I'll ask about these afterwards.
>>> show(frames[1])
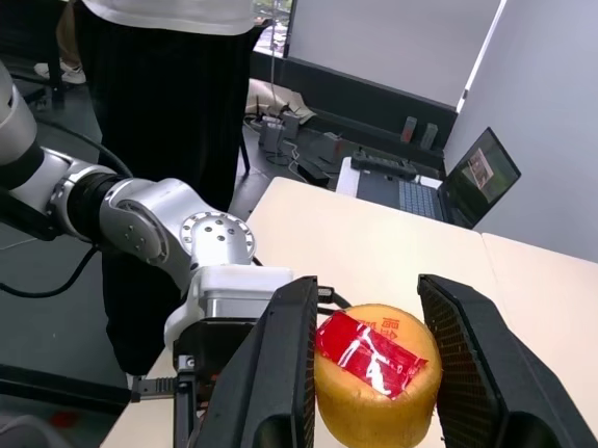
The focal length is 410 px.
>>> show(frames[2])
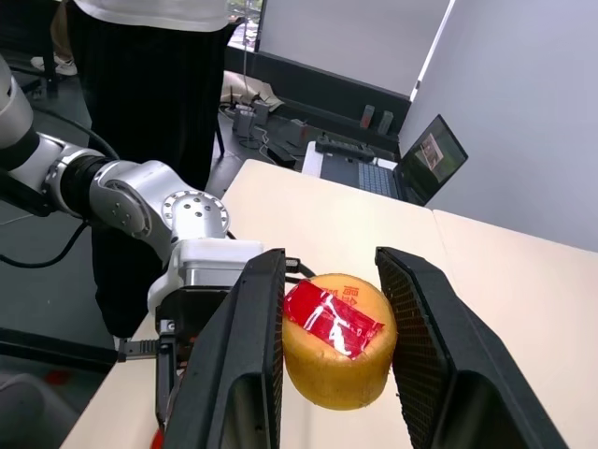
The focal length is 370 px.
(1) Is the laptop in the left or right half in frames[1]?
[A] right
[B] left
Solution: A
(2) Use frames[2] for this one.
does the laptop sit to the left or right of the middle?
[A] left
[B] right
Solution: B
